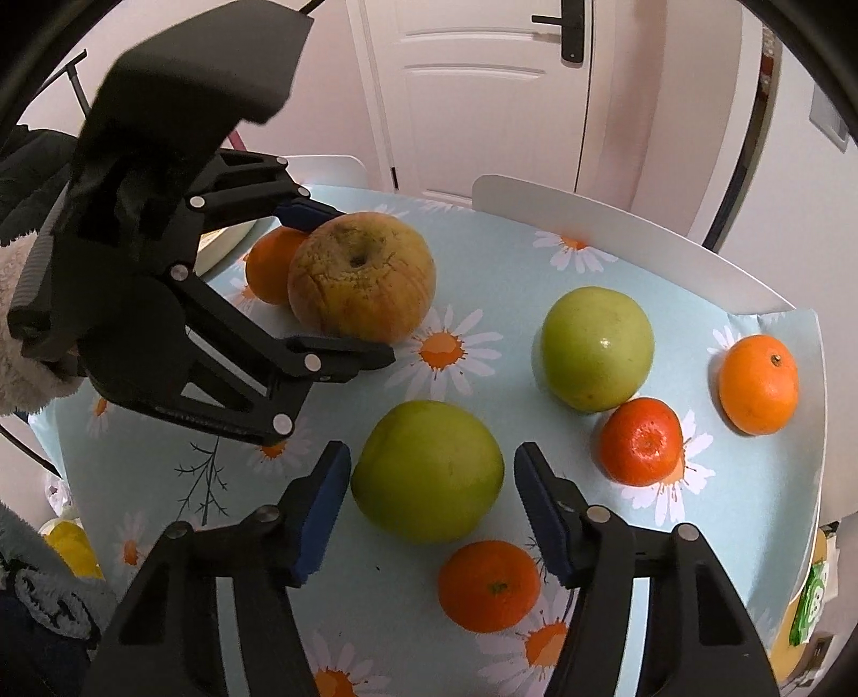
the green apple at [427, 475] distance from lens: 9.1 cm
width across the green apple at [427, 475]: 4.6 cm
